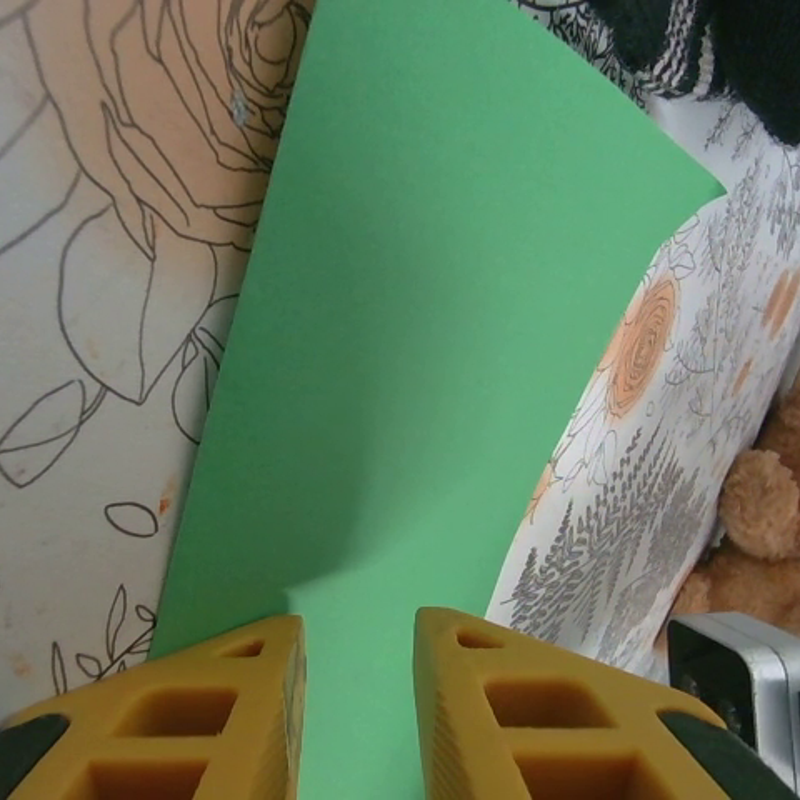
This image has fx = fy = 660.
Operator: Let me know the depth of the green paper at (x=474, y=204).
Robot: 8.7 centimetres
Operator: gripper to the green paper: go left or go right?
Robot: right
